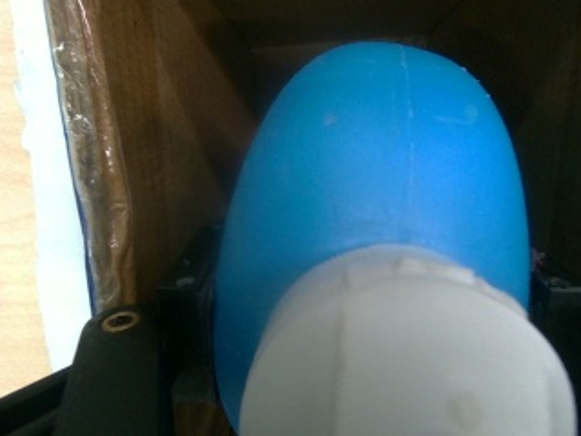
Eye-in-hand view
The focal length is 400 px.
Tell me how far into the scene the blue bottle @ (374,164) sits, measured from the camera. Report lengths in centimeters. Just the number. 7.0
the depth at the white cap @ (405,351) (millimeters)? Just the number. 51
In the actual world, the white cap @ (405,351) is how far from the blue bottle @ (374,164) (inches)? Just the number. 1.3
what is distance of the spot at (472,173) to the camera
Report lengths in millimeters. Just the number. 72
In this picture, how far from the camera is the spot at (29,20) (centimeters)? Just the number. 22.8
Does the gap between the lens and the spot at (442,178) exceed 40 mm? Yes
